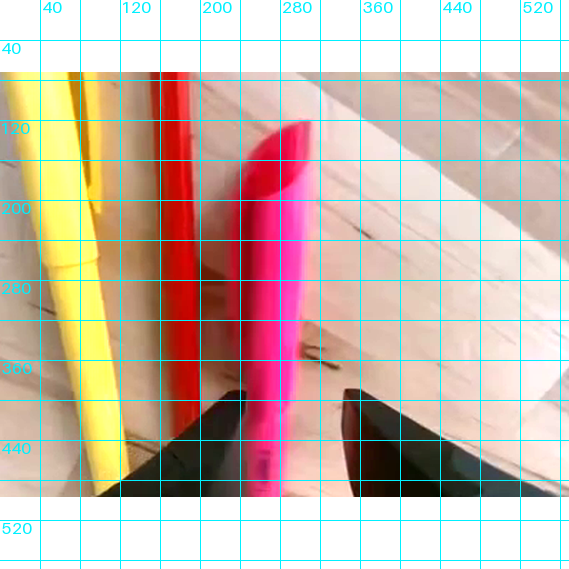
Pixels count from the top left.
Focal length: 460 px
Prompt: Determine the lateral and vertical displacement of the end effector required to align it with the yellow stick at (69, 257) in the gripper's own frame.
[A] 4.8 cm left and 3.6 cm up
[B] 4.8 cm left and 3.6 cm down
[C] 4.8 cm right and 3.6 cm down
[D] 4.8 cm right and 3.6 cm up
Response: A

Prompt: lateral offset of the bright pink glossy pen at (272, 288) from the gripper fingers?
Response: 0.7 cm left

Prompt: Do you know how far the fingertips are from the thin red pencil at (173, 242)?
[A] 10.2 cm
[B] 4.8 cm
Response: B

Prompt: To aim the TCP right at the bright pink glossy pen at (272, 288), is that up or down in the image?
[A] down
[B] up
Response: B

